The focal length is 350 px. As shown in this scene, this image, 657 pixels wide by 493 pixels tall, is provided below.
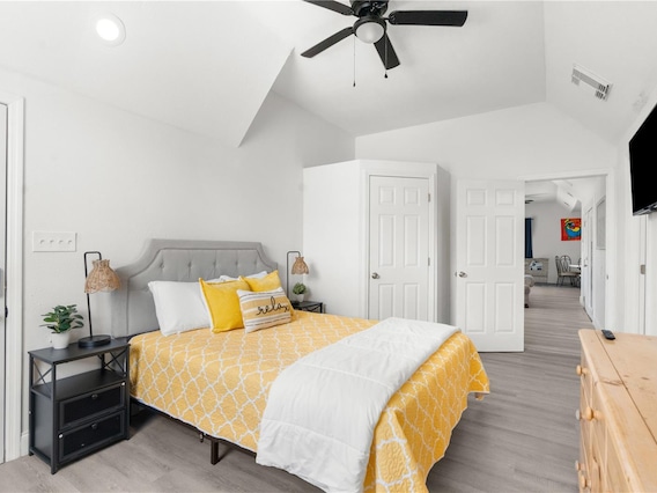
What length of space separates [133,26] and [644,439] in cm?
314

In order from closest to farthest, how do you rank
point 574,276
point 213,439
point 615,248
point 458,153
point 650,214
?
point 213,439 → point 650,214 → point 615,248 → point 458,153 → point 574,276

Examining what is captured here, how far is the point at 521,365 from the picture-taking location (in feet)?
12.2

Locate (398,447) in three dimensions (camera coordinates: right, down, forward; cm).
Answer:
(28, 80, 140)

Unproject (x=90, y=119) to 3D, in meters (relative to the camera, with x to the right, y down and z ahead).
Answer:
(-1.66, -0.89, 2.54)

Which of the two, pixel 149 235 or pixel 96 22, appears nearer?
pixel 96 22

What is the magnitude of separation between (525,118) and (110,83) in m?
4.32

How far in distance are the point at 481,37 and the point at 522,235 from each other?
7.74 feet

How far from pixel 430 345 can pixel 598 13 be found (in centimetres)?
229

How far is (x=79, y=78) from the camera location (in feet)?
7.89

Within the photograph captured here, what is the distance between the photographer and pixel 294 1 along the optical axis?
2.63 m

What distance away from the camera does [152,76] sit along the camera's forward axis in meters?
2.64

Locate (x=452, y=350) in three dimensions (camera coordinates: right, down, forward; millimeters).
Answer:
(790, 656, 2214)

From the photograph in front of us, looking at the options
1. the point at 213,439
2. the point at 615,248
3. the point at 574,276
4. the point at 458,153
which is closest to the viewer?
the point at 213,439

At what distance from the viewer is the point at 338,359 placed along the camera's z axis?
1833mm

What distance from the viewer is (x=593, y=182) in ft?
18.8

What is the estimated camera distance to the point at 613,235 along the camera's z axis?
3.96 meters

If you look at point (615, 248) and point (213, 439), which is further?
point (615, 248)

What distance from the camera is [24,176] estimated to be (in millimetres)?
2233

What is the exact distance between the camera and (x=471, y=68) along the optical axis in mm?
3407

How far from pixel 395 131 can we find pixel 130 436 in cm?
457

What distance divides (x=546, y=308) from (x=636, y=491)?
7.47 meters

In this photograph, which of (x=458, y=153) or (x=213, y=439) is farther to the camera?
(x=458, y=153)
